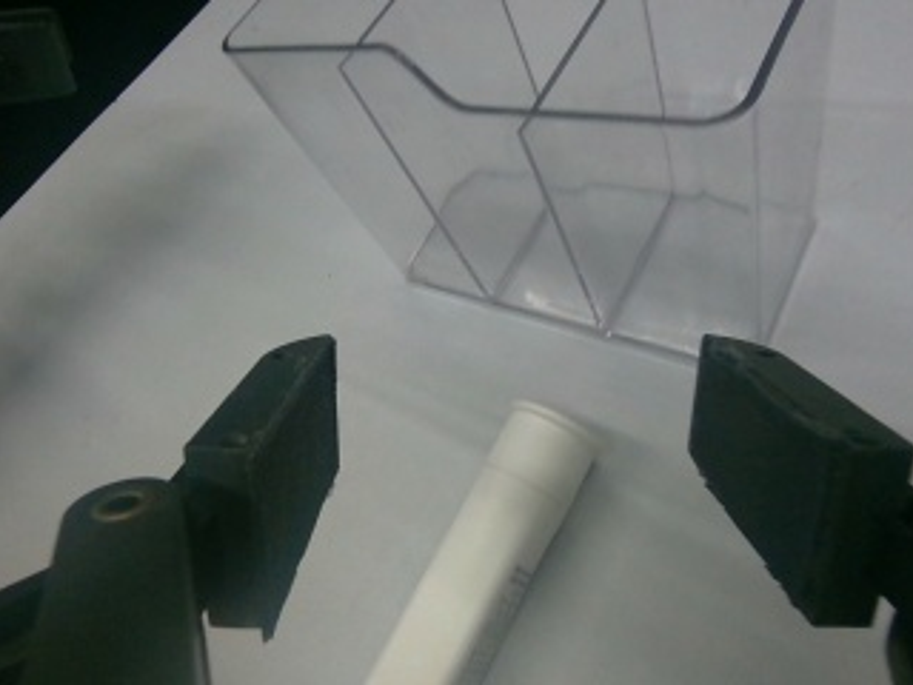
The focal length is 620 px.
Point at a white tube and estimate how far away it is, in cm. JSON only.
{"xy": [483, 572], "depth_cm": 14.8}
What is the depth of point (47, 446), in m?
0.270
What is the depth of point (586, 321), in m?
0.187
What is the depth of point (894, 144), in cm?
18.0
